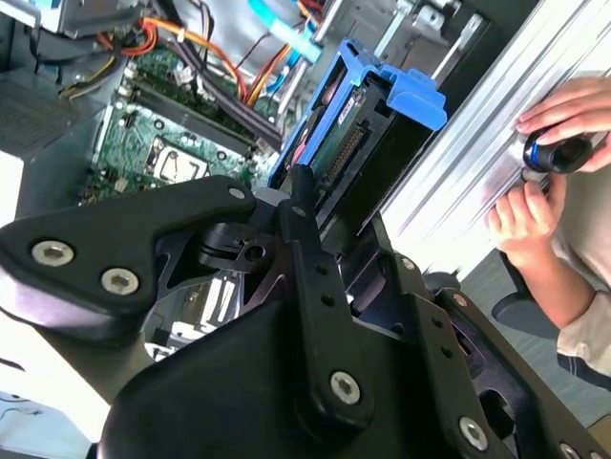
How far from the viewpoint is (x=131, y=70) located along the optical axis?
368 mm

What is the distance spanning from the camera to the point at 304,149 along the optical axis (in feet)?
0.528

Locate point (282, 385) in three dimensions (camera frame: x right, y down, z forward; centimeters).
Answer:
(-0.4, 2.9, 6.8)

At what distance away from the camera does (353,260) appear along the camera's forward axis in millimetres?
138

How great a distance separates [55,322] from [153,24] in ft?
0.985

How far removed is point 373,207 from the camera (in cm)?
13.6

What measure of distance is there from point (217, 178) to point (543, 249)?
50.3cm

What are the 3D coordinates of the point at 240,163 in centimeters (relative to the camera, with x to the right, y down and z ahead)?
(-7.5, -7.5, 44.1)

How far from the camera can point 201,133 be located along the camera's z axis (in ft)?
1.363

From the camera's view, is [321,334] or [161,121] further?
[161,121]

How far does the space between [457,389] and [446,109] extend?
0.222m

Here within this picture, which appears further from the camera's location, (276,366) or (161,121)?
(161,121)

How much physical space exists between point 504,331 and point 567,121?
1840 mm

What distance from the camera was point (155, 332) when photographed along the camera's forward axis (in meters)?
0.392

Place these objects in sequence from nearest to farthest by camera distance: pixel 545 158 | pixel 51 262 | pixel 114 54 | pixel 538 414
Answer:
1. pixel 51 262
2. pixel 538 414
3. pixel 114 54
4. pixel 545 158

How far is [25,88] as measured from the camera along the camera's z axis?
361 mm

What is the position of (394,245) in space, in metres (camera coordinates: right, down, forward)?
(0.127, 0.025, 0.532)

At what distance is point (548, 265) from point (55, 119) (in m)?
0.618

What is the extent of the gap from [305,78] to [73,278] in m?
0.374

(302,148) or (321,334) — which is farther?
(302,148)

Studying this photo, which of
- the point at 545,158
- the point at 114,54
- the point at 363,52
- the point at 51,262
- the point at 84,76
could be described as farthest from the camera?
the point at 545,158

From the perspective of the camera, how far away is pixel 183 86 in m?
0.388

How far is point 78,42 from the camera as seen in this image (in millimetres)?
376
